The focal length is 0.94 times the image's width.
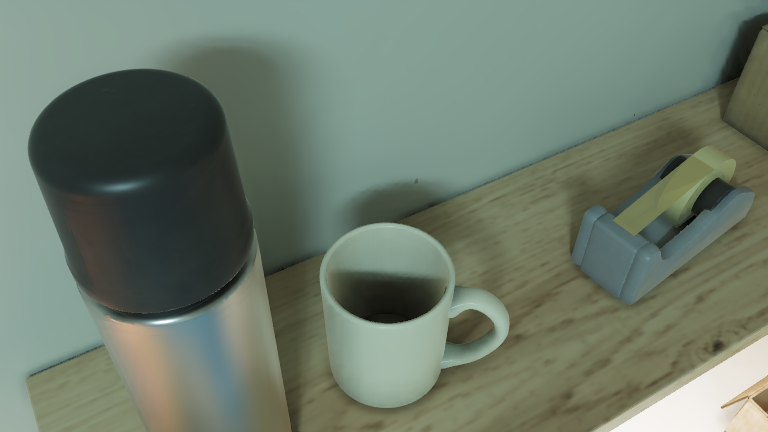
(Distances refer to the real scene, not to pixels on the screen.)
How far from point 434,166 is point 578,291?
5.69 inches

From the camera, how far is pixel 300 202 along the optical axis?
1.696ft

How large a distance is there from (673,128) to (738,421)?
0.45 m

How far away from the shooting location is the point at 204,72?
407 mm

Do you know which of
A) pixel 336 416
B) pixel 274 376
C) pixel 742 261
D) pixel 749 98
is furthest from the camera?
pixel 749 98

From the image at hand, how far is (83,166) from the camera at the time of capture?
238mm

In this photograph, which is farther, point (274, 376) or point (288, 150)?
point (288, 150)

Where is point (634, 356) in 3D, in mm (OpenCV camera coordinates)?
(172, 96, 499)

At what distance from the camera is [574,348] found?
50.3 centimetres

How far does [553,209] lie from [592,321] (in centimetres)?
11.2

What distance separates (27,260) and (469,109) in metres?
0.32

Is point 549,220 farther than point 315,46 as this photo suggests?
Yes

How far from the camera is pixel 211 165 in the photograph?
0.25 m

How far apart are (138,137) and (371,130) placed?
272 millimetres

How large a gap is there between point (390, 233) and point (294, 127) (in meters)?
0.09

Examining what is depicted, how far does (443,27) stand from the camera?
0.48 meters

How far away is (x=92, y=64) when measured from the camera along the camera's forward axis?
37.0 centimetres

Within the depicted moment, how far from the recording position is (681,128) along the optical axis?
0.67 metres

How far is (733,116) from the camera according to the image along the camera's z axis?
2.173ft

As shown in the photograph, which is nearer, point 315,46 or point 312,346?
point 315,46

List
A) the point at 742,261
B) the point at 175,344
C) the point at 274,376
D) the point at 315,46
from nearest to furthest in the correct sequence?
the point at 175,344, the point at 274,376, the point at 315,46, the point at 742,261

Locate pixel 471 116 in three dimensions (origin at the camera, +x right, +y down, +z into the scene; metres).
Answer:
(0.067, -0.076, 0.554)

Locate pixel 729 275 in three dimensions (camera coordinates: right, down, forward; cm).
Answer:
(26.1, 4.5, 54.9)
